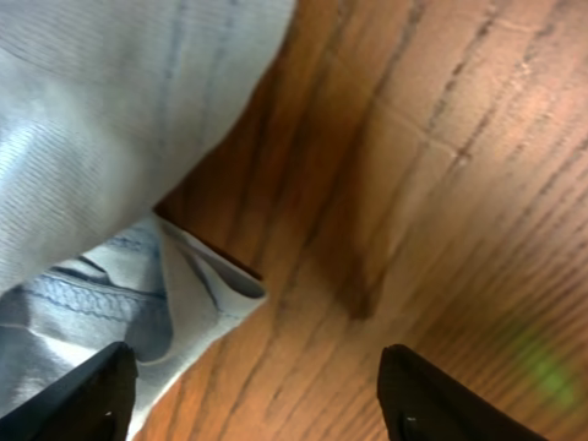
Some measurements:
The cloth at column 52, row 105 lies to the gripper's left.
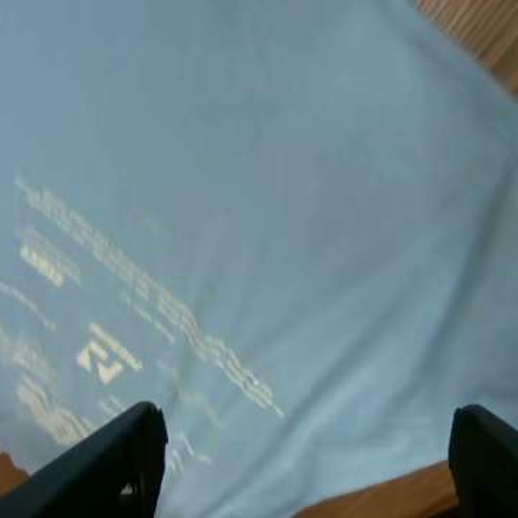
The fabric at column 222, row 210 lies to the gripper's left.
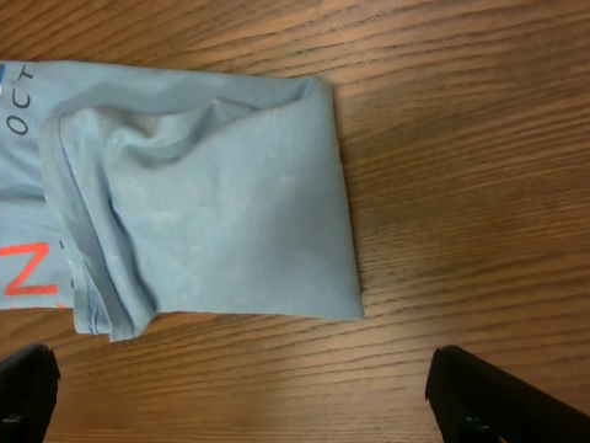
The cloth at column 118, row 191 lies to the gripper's left.
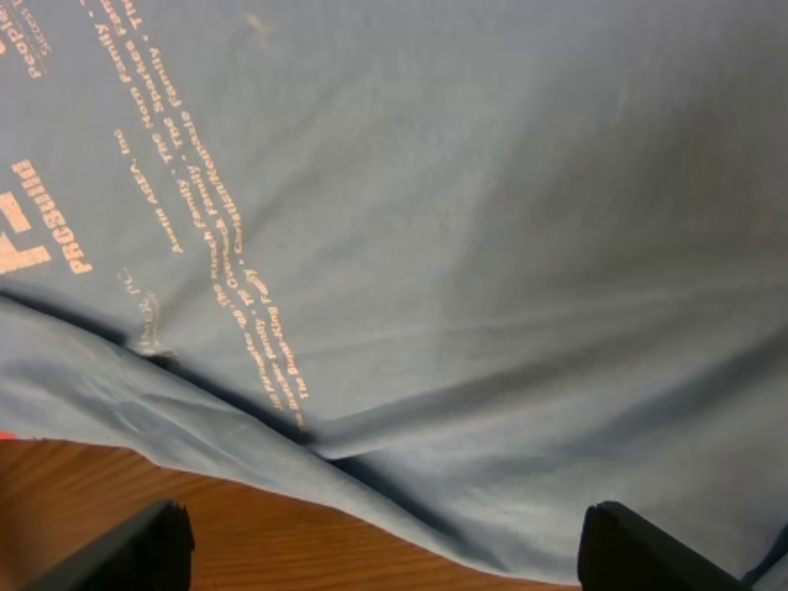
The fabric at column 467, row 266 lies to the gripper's right.
